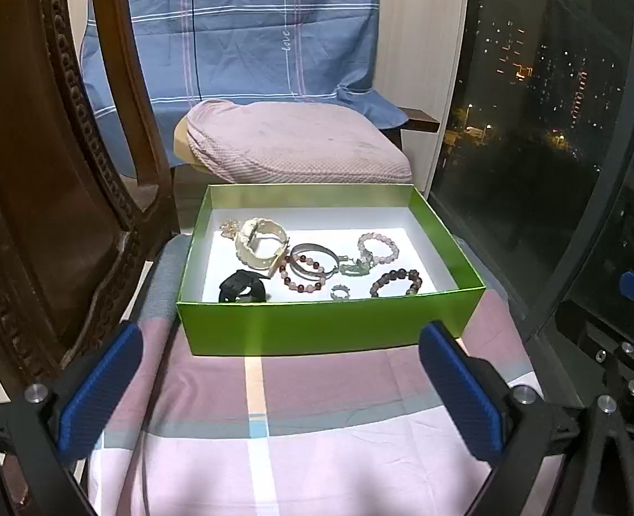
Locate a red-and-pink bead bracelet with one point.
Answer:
(304, 273)

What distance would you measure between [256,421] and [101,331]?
139 millimetres

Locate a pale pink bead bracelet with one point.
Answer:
[377,247]

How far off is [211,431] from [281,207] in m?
0.285

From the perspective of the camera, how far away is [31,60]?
12.5 centimetres

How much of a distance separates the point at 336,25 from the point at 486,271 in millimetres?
869

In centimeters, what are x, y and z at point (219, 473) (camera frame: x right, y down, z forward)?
(-6.7, 16.3, 20.9)

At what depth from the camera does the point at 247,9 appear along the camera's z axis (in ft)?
2.625

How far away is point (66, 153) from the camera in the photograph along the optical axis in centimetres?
17.7

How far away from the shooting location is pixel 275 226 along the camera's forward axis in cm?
42.2

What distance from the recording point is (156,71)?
791 mm

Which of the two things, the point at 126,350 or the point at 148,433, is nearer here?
the point at 126,350

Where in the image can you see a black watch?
(240, 288)

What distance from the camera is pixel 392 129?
0.948 metres

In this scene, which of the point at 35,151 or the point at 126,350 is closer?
the point at 126,350

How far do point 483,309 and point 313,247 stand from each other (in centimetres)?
22.4

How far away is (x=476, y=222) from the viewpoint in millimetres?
1141

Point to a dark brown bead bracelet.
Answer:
(396, 283)

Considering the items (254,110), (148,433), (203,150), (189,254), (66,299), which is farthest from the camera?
(254,110)

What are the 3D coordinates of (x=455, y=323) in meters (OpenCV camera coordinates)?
(0.138, 0.067, 0.314)

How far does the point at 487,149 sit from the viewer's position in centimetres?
104.6

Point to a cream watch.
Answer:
(259, 246)
